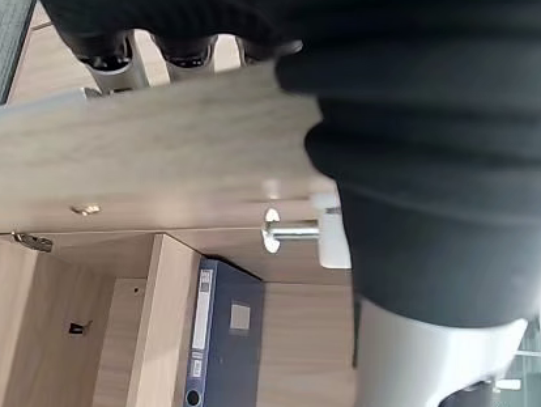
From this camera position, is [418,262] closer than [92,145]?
Yes

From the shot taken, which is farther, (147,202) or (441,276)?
(147,202)

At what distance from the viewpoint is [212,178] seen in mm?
115

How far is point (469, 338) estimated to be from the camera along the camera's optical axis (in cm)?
7.2

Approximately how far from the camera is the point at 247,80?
10.9 cm

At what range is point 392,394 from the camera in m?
0.077

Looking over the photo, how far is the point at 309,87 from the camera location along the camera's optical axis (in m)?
0.071

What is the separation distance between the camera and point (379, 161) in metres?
0.065

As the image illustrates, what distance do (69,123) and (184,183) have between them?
0.164 feet

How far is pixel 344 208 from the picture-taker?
0.248 ft

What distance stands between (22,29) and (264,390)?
884 millimetres

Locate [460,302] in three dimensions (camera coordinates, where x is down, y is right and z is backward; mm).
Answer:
(16, 31, -69)

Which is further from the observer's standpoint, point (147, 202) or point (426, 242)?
point (147, 202)

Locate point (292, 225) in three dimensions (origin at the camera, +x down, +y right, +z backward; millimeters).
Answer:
(8, 8, -150)

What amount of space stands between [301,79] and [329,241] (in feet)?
0.286

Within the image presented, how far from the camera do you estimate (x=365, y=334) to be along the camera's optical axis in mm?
82

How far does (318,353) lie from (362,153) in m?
0.705

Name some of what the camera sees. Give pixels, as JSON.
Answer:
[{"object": "small metal knob", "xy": [290, 229]}]
